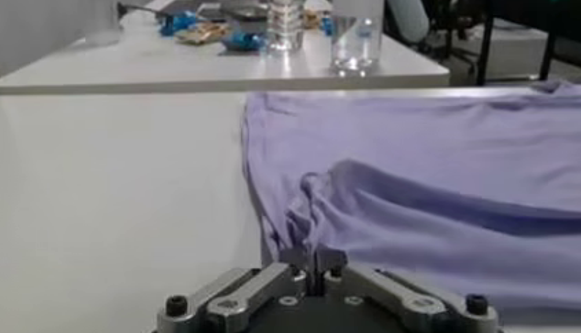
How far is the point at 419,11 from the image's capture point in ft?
7.055

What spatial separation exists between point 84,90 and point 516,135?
48.1 centimetres

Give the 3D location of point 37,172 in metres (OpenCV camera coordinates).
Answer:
(-0.187, 0.004, 0.333)

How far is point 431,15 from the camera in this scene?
11.987ft

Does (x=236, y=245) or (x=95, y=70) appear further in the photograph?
(x=95, y=70)

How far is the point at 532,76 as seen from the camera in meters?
3.434

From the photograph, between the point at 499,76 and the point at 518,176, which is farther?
the point at 499,76

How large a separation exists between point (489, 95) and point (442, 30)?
383.6 cm

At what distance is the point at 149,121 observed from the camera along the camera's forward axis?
1.407 feet

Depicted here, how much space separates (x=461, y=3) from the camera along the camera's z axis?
3315 mm

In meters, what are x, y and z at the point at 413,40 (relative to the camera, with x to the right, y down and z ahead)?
(0.605, -0.620, 2.215)

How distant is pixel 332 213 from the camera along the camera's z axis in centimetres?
27.7

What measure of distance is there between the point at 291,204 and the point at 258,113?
175 millimetres

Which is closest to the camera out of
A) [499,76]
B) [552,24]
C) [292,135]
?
[292,135]

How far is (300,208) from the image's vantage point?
0.272 meters

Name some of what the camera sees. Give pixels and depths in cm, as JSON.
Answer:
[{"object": "fabric", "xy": [490, 189], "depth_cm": 30.7}]

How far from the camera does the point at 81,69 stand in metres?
0.619

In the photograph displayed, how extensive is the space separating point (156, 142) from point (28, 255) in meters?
0.158
